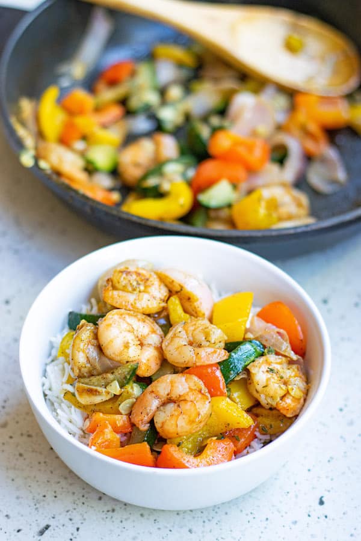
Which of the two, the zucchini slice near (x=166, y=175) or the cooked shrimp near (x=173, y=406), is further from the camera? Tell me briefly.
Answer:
I think the zucchini slice.
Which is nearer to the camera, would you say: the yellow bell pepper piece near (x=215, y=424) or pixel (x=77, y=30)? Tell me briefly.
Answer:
The yellow bell pepper piece near (x=215, y=424), it seems.
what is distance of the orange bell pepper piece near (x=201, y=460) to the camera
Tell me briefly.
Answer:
That's 446 mm.
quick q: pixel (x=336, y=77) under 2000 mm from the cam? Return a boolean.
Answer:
true
